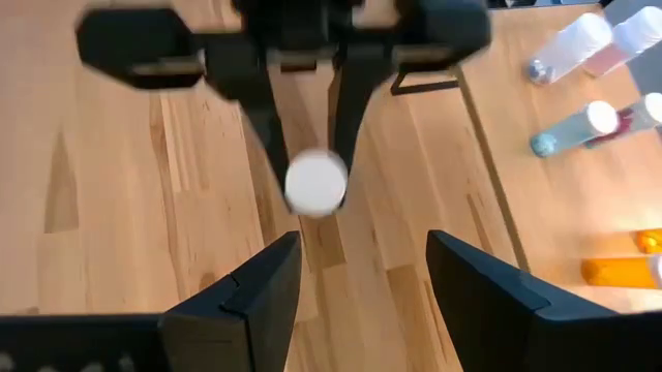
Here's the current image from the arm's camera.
On which side, left or right, of the fingers is the orange bottle located at (633, 272)?
Options: left | right
Answer: right
Nearer to the end effector: the white cap located at (316, 177) or the white-capped bottle located at (637, 32)?
Options: the white-capped bottle | the white cap
Answer: the white cap
If the gripper moves 200 millimetres in the direction it points, is it still short of the orange bottle located at (633, 272), or not?
Options: No | Yes
Answer: No
